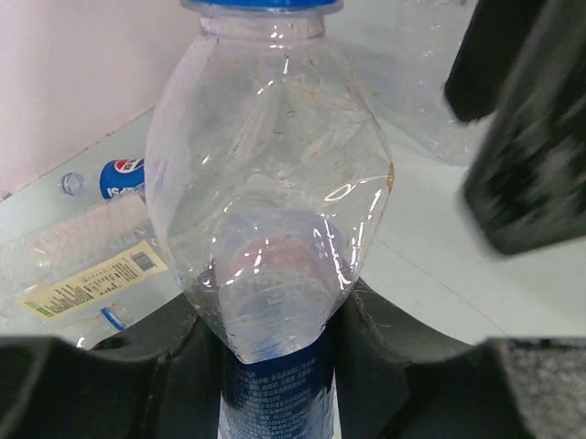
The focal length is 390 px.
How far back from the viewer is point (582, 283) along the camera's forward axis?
34.1 centimetres

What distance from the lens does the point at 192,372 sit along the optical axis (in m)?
0.08

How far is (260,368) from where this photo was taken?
9.5cm

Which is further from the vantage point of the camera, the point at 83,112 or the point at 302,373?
the point at 83,112

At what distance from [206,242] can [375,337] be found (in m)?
0.04

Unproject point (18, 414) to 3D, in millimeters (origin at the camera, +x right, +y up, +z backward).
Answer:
(-24, -17, -34)

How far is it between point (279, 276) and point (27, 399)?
57 mm

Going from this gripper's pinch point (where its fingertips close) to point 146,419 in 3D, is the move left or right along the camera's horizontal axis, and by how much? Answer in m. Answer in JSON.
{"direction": "left", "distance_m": 0.018}

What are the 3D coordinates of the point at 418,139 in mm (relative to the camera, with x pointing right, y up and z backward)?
(154, 98, -483)

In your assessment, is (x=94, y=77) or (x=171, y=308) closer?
(x=171, y=308)

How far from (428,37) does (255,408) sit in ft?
1.73

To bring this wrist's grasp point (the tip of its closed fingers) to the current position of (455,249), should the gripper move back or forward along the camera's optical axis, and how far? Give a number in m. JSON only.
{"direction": "forward", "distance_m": 0.235}

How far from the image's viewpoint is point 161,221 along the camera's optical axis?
0.09m

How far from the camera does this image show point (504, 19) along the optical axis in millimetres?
105

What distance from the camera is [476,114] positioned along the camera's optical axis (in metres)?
0.12

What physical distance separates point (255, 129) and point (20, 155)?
25.07 inches

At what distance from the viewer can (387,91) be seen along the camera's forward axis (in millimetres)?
554

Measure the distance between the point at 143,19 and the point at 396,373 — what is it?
0.67m

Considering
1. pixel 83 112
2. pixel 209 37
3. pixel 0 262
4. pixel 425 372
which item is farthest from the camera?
pixel 83 112

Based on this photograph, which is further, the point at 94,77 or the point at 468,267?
the point at 94,77

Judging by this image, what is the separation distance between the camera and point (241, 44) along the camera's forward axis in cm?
8.2

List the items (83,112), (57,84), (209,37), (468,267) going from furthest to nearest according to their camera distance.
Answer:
(83,112)
(57,84)
(468,267)
(209,37)

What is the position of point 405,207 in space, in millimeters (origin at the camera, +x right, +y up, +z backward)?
(121, 13, -426)

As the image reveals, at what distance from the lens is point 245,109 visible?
85mm

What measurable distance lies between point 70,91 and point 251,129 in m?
0.61

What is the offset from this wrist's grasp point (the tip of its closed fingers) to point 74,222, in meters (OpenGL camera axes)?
(-0.226, 0.015, -0.261)

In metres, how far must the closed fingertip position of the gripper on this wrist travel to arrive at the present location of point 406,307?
0.24
